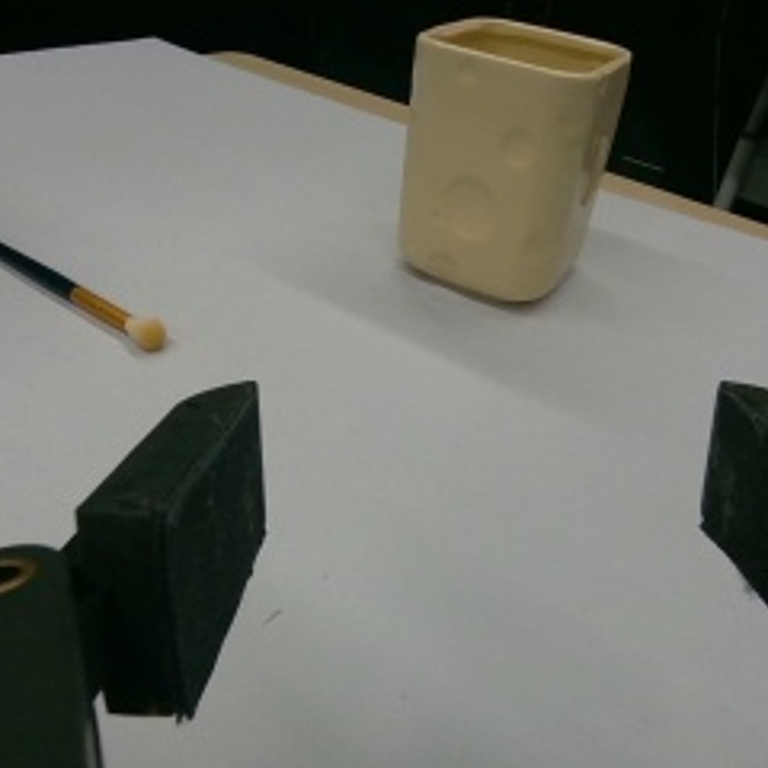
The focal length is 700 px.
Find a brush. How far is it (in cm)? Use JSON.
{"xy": [145, 328], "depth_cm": 27.3}
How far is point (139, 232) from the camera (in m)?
0.355
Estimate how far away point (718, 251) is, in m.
0.417
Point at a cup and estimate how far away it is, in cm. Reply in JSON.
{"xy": [516, 84], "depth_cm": 27.3}
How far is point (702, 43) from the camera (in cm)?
171.4
